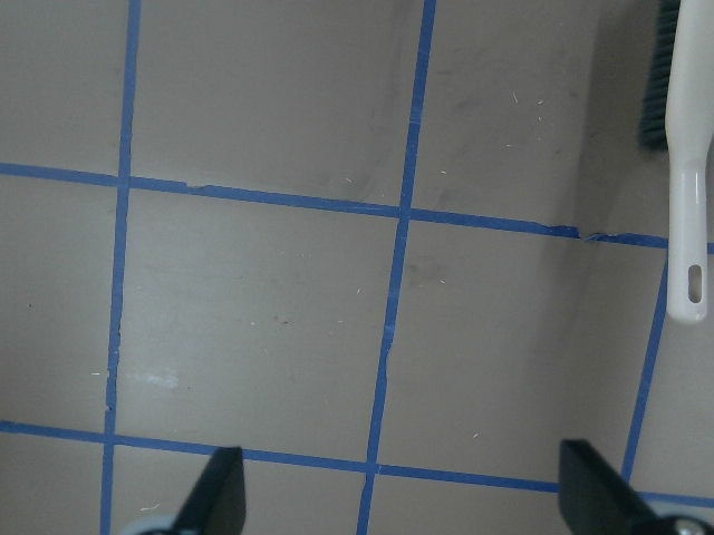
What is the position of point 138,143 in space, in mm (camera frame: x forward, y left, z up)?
(441, 187, 108)

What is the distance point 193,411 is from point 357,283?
0.633 ft

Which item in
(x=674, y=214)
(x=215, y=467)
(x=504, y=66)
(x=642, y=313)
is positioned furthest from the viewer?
(x=642, y=313)

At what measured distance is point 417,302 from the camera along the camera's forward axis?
1.508ft

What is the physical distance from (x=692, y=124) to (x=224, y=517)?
41.3 centimetres

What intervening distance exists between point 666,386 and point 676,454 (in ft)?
0.225

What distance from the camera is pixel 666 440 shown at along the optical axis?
47.8 cm

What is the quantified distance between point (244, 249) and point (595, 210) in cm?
30.6

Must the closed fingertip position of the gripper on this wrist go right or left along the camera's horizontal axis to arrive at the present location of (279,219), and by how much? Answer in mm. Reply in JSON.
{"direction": "left", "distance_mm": 81}

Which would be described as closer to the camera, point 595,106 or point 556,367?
point 595,106

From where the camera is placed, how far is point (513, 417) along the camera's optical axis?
475mm

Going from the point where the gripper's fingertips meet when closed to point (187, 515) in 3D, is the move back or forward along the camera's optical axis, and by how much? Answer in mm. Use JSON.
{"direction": "back", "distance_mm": 48}

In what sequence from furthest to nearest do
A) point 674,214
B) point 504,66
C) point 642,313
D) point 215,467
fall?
point 642,313, point 504,66, point 674,214, point 215,467

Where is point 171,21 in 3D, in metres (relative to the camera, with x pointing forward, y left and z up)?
(0.426, 0.154, 0.205)

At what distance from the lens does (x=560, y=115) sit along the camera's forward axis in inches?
17.13

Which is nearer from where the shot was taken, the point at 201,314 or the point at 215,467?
the point at 215,467

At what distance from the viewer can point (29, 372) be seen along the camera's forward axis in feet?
1.548

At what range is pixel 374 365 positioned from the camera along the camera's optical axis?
1.537 ft

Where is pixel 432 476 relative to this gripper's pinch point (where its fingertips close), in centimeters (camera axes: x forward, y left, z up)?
(32.4, -5.7, -13.7)

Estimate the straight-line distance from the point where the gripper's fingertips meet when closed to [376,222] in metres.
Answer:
0.305

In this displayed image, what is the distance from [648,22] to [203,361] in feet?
1.567

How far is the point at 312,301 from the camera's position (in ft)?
1.510

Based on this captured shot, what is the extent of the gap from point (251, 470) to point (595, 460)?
41.4 centimetres

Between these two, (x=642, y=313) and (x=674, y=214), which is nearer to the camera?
(x=674, y=214)

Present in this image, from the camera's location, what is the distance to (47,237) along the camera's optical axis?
0.453 metres

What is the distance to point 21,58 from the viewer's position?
0.431 m

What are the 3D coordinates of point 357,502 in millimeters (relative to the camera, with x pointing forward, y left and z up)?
(489, 1, -220)
